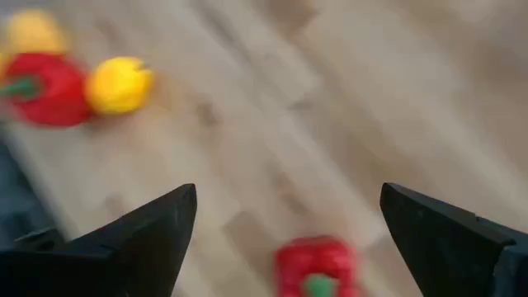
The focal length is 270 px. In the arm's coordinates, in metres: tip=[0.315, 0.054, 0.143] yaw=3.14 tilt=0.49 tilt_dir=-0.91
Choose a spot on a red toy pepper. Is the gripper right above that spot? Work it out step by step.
Red toy pepper: at (319, 255)
Spot straight below the gripper: (330, 172)
Error right in the image: about -0.001 m
Error up in the image: about -0.055 m
Image right, in the arm's axes = (cos(yaw), sin(yaw)) = (cos(3.14), sin(3.14)) = (-1.000, 0.002)
Image up, in the arm's axes = (-sin(yaw), cos(yaw)) = (-0.002, -1.000)
Move = error right * image right + error up * image up = -0.001 * (-1.000, 0.002) + (-0.055) * (-0.002, -1.000) = (0.001, 0.055) m
Goal = tip + move = (0.315, 0.054) + (0.001, 0.055) = (0.316, 0.109) m
Length of the move = sqrt(0.001^2 + 0.055^2) = 0.055 m
Lined up (within 0.02 m)? 0.055 >= 0.02, so no
